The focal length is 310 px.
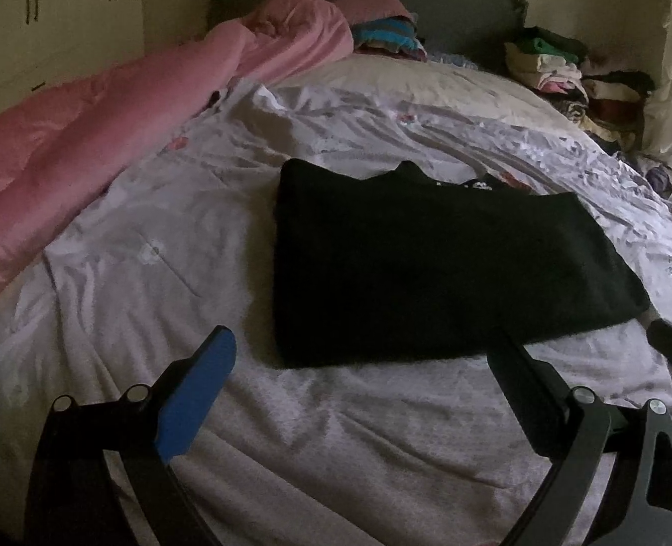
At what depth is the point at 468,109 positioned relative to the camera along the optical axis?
74.7 cm

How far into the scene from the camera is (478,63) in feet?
4.925

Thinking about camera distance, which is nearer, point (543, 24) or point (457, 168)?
point (457, 168)

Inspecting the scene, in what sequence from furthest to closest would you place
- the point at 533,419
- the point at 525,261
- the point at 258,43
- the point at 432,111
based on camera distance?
the point at 258,43, the point at 432,111, the point at 525,261, the point at 533,419

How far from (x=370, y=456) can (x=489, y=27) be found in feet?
7.401

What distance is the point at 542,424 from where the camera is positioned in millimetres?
63

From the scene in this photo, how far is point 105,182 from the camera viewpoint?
34.7 centimetres

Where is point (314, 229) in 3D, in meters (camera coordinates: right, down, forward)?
(-0.020, -0.039, 0.281)

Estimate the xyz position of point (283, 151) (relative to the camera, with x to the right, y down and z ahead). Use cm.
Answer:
(-7.9, -17.6, 42.5)

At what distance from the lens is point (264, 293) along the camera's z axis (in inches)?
9.92

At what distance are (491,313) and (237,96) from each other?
624 millimetres

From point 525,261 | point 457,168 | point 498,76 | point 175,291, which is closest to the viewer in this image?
point 175,291

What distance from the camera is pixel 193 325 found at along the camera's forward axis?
22.4 centimetres

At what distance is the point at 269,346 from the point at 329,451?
86 mm

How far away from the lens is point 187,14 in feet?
4.949

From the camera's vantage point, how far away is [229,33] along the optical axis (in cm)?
61.8

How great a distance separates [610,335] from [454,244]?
0.204m

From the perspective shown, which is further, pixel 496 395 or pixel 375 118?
pixel 375 118

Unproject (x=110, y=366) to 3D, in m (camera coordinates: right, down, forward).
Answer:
(-0.171, 0.075, 0.181)

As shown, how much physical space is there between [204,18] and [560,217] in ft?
8.190

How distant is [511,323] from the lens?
22.7cm

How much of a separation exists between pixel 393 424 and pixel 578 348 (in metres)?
0.191

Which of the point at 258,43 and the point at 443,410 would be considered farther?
the point at 258,43
